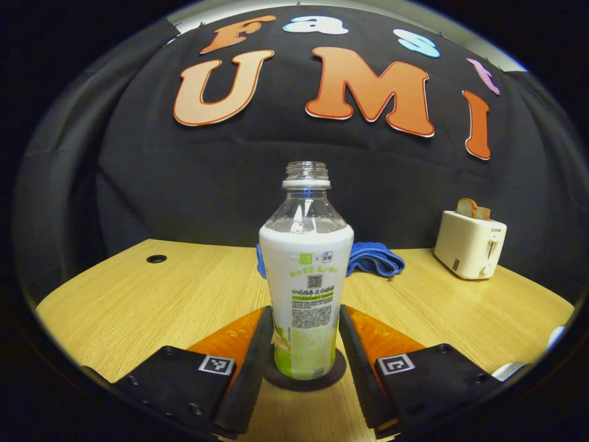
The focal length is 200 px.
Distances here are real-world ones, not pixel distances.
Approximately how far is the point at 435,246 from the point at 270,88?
69.3 centimetres

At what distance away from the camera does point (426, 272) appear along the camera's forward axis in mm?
369

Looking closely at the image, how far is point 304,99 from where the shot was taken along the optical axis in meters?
0.379

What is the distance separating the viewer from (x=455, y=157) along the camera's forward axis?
1.286 feet

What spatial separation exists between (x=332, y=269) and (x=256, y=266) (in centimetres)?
34.7

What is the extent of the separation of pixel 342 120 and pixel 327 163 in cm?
12.4

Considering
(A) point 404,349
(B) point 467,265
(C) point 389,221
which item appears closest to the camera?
(A) point 404,349

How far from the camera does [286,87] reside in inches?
14.76

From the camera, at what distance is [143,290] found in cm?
26.4

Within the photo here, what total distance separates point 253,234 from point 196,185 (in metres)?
0.209

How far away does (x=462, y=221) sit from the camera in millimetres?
346

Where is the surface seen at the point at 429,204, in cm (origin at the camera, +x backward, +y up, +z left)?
(-44.7, 5.5, -37.1)

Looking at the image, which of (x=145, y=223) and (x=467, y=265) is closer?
(x=467, y=265)

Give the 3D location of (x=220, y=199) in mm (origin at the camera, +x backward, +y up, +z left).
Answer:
(-466, 61, 186)

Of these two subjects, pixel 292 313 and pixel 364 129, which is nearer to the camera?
pixel 292 313

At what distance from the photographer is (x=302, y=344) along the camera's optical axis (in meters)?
0.108

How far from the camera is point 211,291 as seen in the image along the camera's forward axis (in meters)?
0.305

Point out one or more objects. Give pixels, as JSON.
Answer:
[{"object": "dark round coaster", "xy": [335, 376]}, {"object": "teacup", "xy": [509, 369]}, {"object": "uncapped water bottle", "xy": [306, 288]}]
